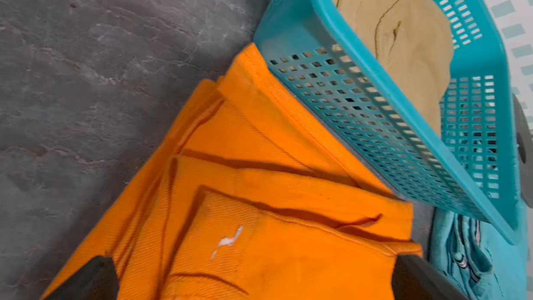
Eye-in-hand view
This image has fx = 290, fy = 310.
**how far left-right is the turquoise basket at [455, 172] relative to the hand**
Right: 6 inches

**How far should I advance the hand so its fingertips are level with the turquoise basket?**
5 inches

